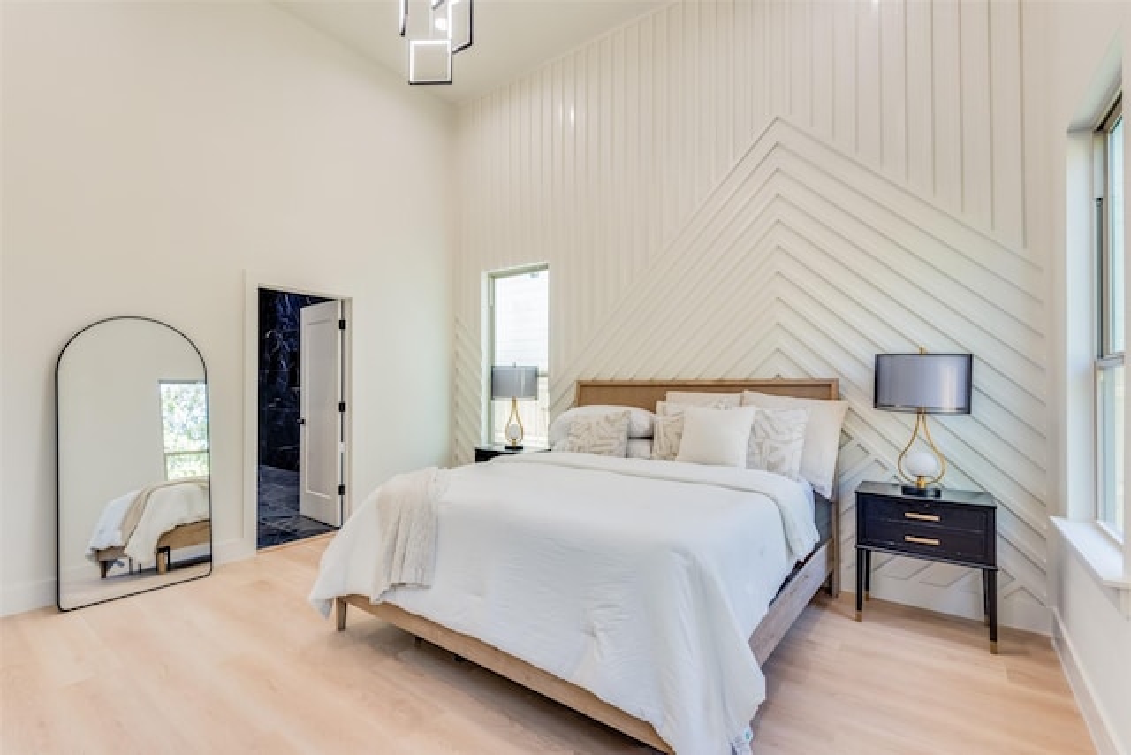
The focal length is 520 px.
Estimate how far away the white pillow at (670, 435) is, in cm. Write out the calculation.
Opposite edges: (670, 413), (665, 460)
Physical size: about 29.7 cm
Apparent size = sqrt((670 - 665)^2 + (460 - 413)^2) = 47 px
Depth = focal length * physical size / apparent size = 520 * 29.7 / 47 = 328.6 cm
